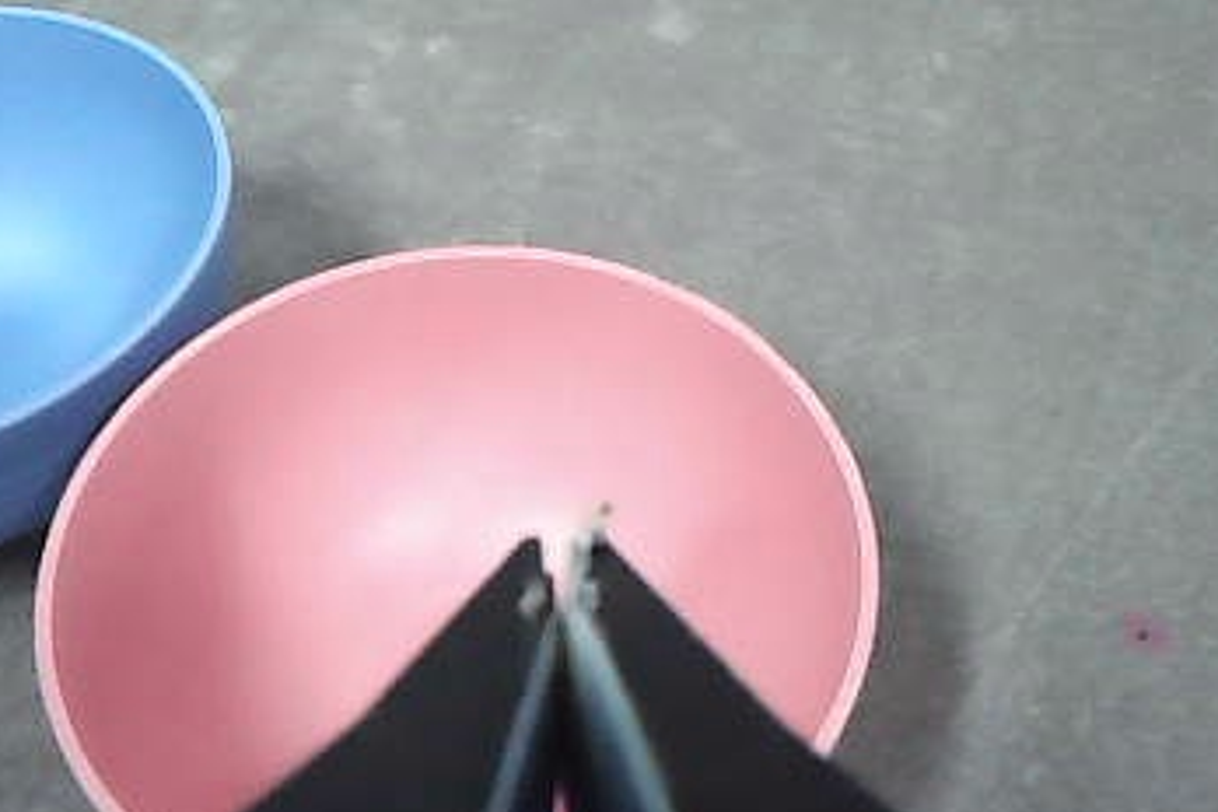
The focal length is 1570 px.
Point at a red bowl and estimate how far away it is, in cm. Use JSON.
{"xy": [313, 484], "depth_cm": 34.3}
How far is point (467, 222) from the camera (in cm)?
44.8
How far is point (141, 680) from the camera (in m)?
0.295
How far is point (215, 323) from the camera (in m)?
0.355
